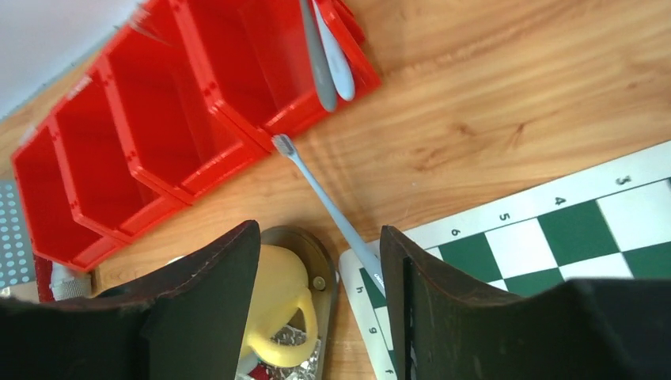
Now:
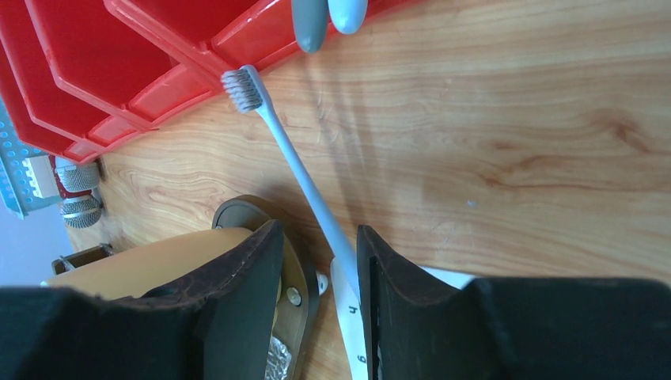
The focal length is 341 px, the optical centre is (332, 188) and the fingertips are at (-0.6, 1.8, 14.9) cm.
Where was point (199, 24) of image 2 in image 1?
[254, 117]
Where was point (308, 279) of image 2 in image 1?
[329, 266]
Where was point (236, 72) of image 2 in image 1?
[279, 135]
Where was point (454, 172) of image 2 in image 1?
[402, 171]
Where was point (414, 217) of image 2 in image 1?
[388, 204]
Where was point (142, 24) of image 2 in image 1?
[228, 113]
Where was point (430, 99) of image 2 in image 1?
[380, 138]
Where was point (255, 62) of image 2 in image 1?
[287, 132]
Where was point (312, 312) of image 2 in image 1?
[333, 296]
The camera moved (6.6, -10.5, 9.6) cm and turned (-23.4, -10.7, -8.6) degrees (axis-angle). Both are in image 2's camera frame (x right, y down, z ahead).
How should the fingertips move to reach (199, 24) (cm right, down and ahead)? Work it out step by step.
In image 1: (254, 117)
Lens distortion: small
With the camera's turn undone = (254, 117) rotated by (23.4, 10.7, 8.6) degrees = (336, -57)
Parallax in x = 336 - 199 = 137 px
Pixels from centre = 336 - 332 = 4 px
Depth = (focal length * move right - pixels from centre * move ahead) / parallax = (341 * 6.6 - 4 * 9.6) / 137 = (2250.6 - 38.4) / 137 = 2212.2 / 137 = 16.1 cm
Right of the camera = (x - centre x) * depth / focal length = (199 - 332) * 16.1 / 341 = -6.3 cm
Down from the camera = (y - centre y) * depth / focal length = (24 - 188) * 16.1 / 341 = -7.7 cm
From the fingertips = (right, down, depth) - fingertips = (-6.3, -7.7, 16.1) - (-0.6, 1.8, 14.9) = (-5.7, -9.5, 1.2) cm
Would the fingertips close on that exact spot? no
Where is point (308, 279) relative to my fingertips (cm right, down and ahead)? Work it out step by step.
In image 1: (329, 266)
Lens distortion: small
With the camera's turn undone = (329, 266) rotated by (23.4, 10.7, 8.6) degrees = (393, 129)
Parallax in y = 129 - 279 = -150 px
Pixels from centre = 129 - 188 = -59 px
Depth = (focal length * move down - pixels from centre * move ahead) / parallax = (341 * (-10.5) - (-59) * 9.6) / (-150) = (-3580.5 - (-566.4)) / (-150) = -3014.1 / (-150) = 20.1 cm
Right of the camera = (x - centre x) * depth / focal length = (308 - 332) * 20.1 / 341 = -1.4 cm
Down from the camera = (y - centre y) * depth / focal length = (279 - 188) * 20.1 / 341 = 5.4 cm
From the fingertips = (right, down, depth) - fingertips = (-1.4, 5.4, 20.1) - (-0.6, 1.8, 14.9) = (-0.8, 3.6, 5.2) cm
Would the fingertips close on that exact spot? no
